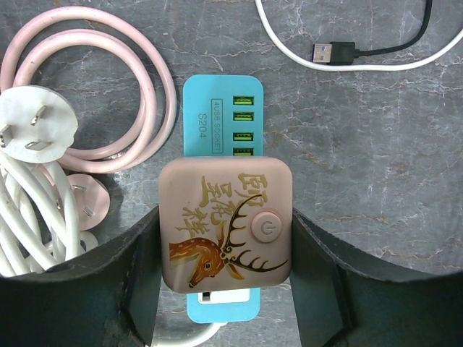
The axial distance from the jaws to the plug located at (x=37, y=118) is 0.8 inches.
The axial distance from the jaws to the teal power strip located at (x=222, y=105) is 2.4 inches.
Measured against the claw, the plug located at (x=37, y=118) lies left.
